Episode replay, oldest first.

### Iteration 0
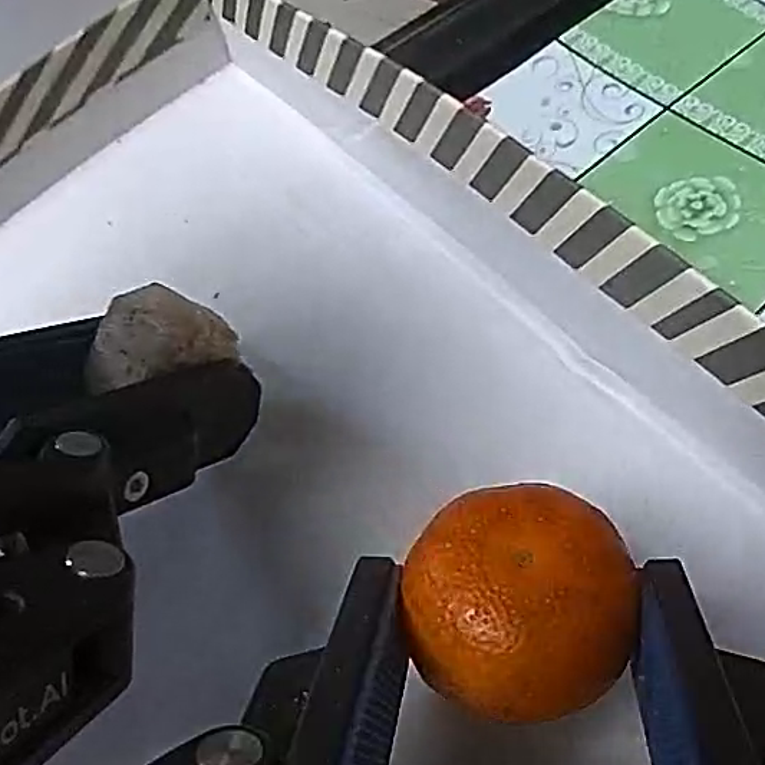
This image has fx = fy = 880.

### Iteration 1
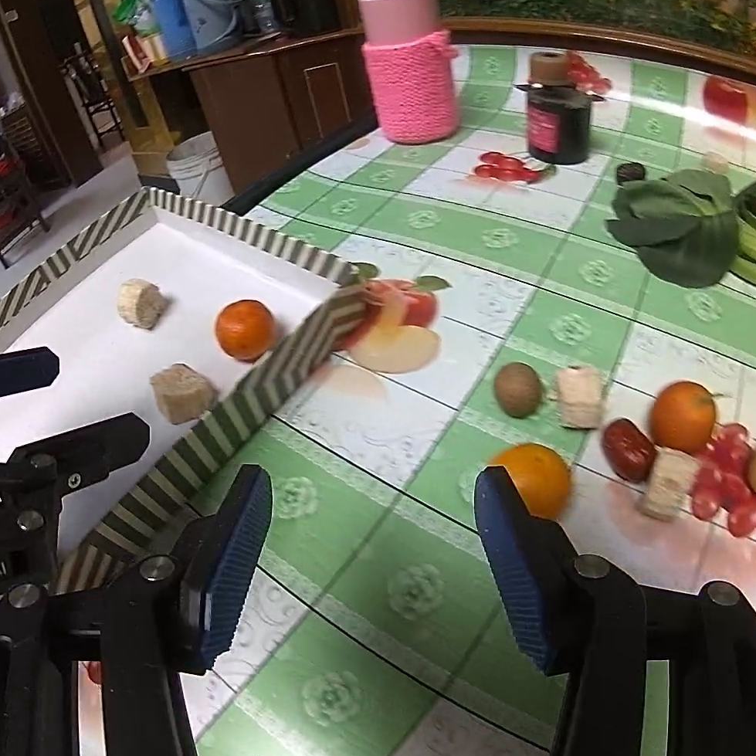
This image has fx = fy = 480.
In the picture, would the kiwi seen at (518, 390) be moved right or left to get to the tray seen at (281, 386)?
left

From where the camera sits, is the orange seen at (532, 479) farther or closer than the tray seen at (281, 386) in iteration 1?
closer

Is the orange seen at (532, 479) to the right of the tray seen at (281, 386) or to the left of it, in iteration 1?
right

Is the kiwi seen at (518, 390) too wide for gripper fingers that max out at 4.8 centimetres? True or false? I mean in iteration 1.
false

